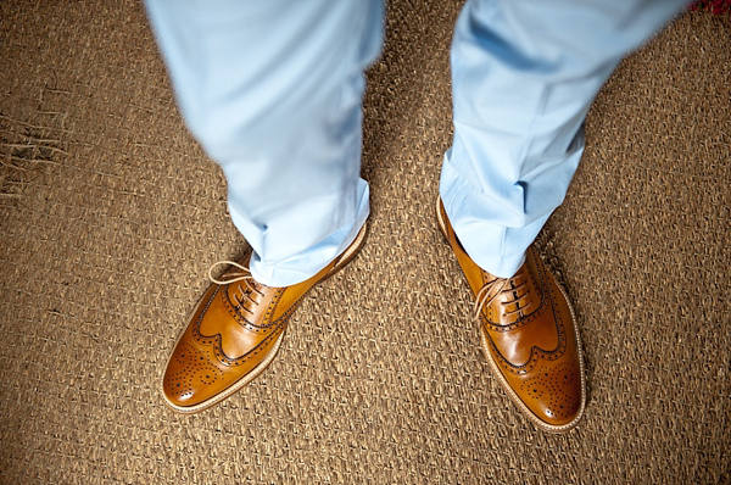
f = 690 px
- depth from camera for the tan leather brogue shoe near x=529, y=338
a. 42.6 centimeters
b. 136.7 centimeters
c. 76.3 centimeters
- c
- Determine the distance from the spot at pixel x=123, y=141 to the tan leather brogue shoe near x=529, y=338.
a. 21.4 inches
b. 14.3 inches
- a
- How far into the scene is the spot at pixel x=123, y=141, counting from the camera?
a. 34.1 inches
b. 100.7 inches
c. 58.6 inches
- a
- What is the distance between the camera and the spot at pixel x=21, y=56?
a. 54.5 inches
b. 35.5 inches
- b
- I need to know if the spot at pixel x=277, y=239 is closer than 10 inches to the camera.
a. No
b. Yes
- a
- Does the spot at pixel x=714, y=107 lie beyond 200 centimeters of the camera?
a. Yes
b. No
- b
